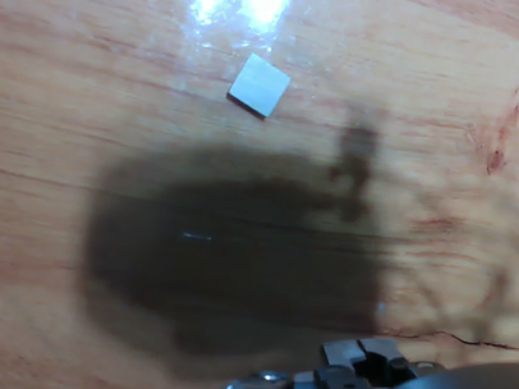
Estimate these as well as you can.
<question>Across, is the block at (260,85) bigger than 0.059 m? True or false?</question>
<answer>False</answer>
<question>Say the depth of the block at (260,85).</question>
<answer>About 0.366 m</answer>
